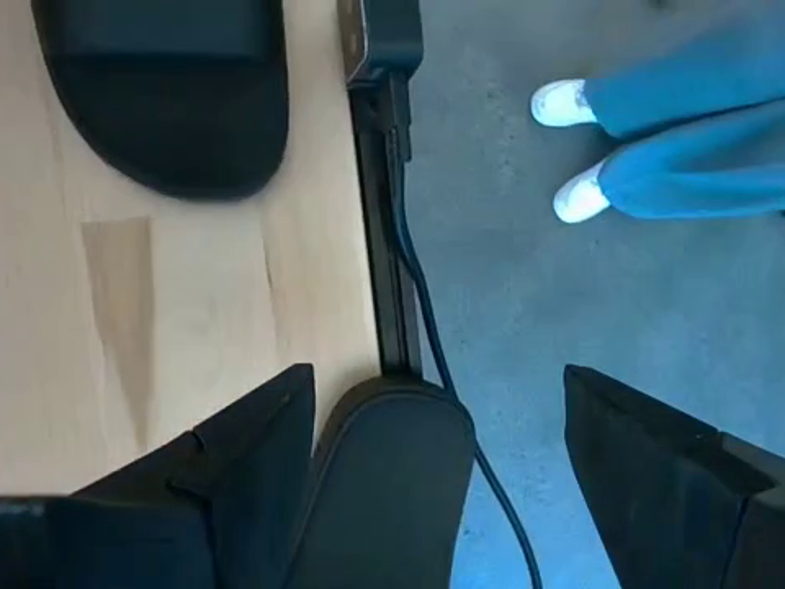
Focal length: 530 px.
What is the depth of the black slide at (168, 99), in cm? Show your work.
Actual size ≈ 9.6 cm
Endpoints: (61, 99), (287, 99)
Apparent size = 287 - 61 = 226 px
Depth = focal length · actual size / apparent size = 530 · 9.6 / 226 = 22.5 cm
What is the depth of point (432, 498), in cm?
27.0
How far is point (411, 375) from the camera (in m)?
0.283
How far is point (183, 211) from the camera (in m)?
0.256
